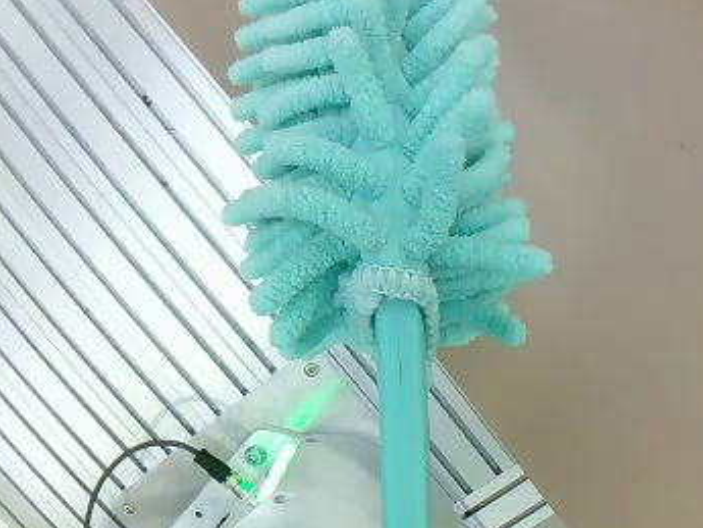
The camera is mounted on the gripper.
Point (457, 298) is at a depth of sixteen centimetres.
Point (149, 343) and point (457, 298) sit about forty-five centimetres from each other.
The estimated depth of point (137, 451) from the camera is fifty-eight centimetres.
A straight line from point (137, 451) to point (269, 441) would be twelve centimetres long.
Between point (304, 127) and point (200, 58), the distance is twenty-five centimetres.
Point (441, 259) and point (149, 343) differ in depth, and the closer of them is point (441, 259).
Between point (269, 441) and point (304, 127), the greater distance from the camera belongs to point (269, 441).
